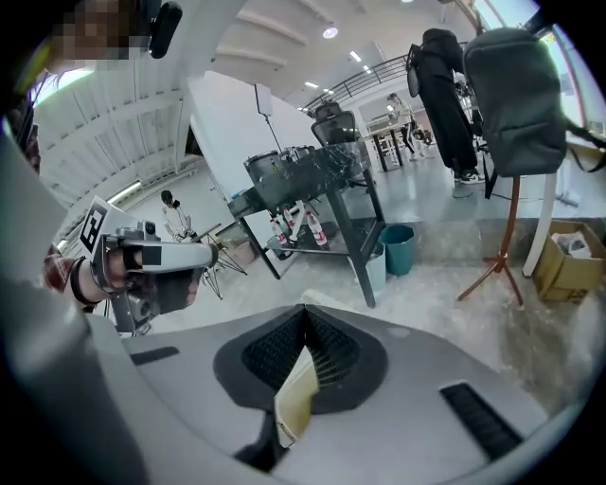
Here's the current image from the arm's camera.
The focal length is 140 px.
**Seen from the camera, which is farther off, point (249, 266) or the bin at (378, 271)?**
point (249, 266)

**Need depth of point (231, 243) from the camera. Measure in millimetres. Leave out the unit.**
2874

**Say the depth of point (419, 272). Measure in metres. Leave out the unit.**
0.783

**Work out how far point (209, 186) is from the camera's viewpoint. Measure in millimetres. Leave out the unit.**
4187

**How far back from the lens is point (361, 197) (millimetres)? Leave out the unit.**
1682

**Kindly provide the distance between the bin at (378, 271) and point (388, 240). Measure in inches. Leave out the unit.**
11.1

